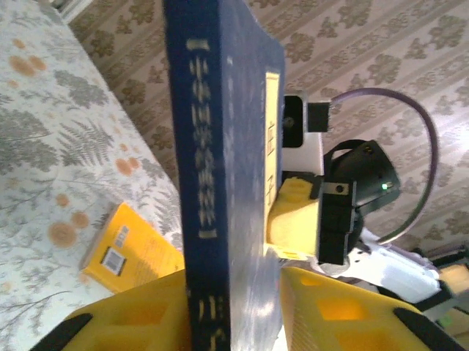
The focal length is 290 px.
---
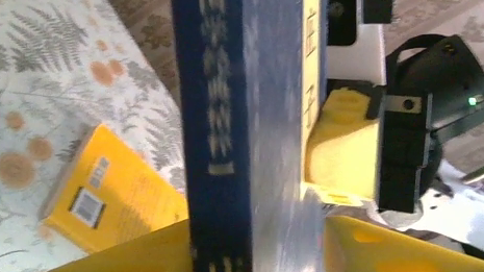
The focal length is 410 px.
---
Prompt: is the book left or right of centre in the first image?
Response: left

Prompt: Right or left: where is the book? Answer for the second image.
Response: left

